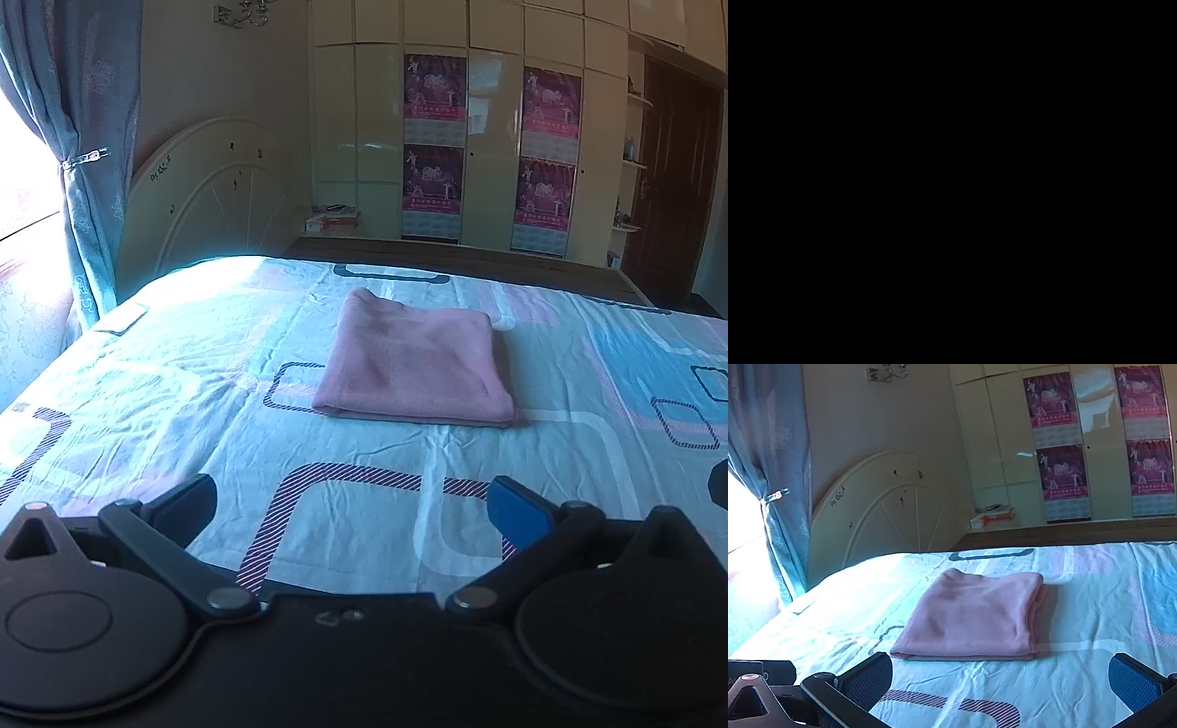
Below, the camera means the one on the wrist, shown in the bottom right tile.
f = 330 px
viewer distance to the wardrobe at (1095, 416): 2.34 metres
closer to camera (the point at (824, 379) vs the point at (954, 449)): The point at (824, 379)
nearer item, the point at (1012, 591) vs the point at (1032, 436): The point at (1012, 591)
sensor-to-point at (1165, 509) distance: 2.34 metres
